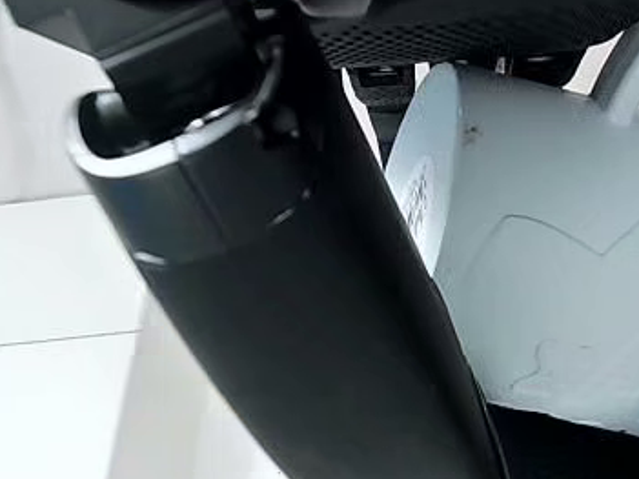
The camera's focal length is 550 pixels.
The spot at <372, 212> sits 6.5 cm from the camera.
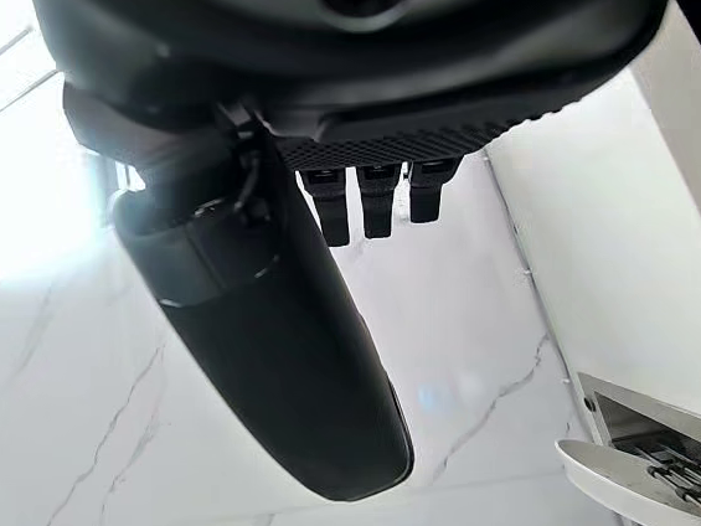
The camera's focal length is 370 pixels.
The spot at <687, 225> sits 23.3 cm from the camera.
